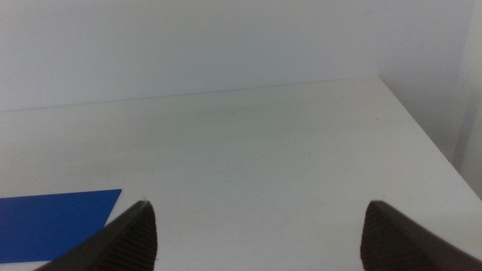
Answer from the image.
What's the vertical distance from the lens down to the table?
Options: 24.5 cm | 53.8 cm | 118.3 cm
24.5 cm
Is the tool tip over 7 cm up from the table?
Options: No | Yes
Yes
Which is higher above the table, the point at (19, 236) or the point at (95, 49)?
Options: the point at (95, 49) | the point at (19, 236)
the point at (95, 49)
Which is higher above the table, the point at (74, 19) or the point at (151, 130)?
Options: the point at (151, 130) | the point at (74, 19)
the point at (74, 19)
